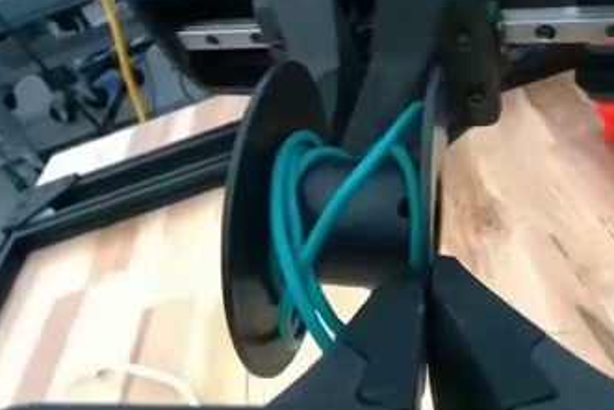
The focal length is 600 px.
how much distance between gripper fingers and the spool at (368, 197) 2.5 cm
